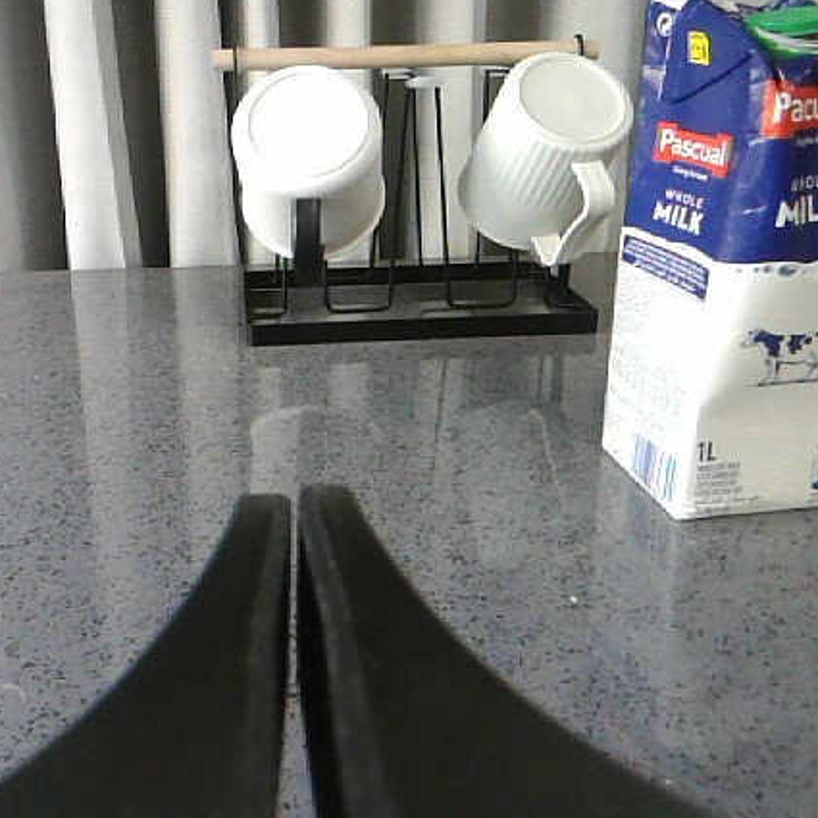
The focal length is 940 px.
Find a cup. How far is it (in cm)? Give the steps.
Location: (536, 187)
Edge pixels: (511, 246), (594, 64)
Size in the image = sqrt((594 - 511)^2 + (246 - 64)^2) = 200 px
True size: about 11.7 cm
Depth = focal length * true size / size in the image = 940 * 11.7 / 200 = 55.0 cm
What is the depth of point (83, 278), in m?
0.740
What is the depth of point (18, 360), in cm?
57.0
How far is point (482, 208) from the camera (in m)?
0.588
